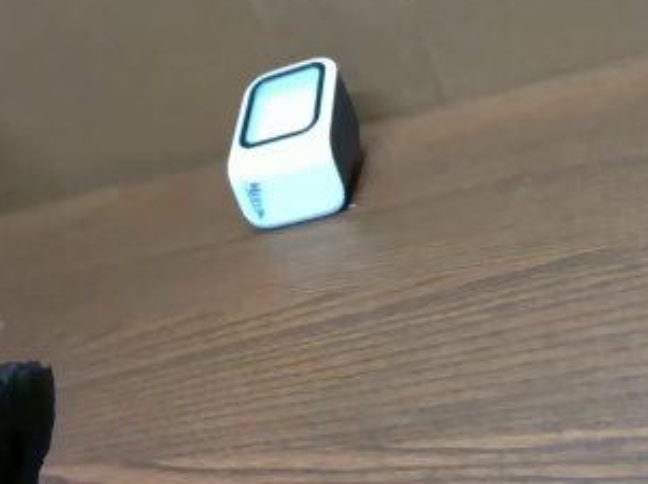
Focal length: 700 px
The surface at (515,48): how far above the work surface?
3.2 centimetres
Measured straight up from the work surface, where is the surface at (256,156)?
6.1 centimetres
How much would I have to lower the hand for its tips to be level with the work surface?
18.3 centimetres
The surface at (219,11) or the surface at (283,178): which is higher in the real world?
the surface at (219,11)
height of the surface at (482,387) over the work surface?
0.0 centimetres
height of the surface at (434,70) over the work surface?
3.2 centimetres
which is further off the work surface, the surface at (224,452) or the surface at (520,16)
the surface at (520,16)
